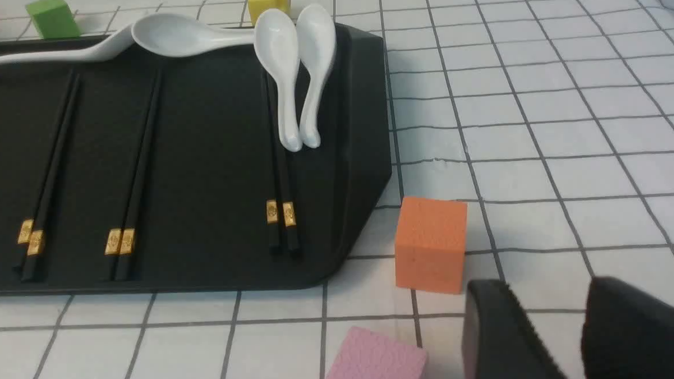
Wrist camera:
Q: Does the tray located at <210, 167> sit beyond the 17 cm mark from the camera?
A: yes
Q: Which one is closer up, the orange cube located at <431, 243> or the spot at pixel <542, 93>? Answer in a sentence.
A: From the camera's viewpoint, the closer of the orange cube located at <431, 243> and the spot at pixel <542, 93> is the orange cube located at <431, 243>.
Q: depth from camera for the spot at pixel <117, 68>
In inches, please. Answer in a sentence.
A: The estimated depth of the spot at pixel <117, 68> from the camera is 19.4 in.
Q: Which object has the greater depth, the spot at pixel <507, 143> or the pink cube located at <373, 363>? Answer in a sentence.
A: Between the spot at pixel <507, 143> and the pink cube located at <373, 363>, the object deeper in the scene is the spot at pixel <507, 143>.
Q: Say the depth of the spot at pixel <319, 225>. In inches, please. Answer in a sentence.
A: The estimated depth of the spot at pixel <319, 225> from the camera is 12.9 in.
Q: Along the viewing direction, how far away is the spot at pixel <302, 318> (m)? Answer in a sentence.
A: The spot at pixel <302, 318> has a depth from the camera of 0.281 m.
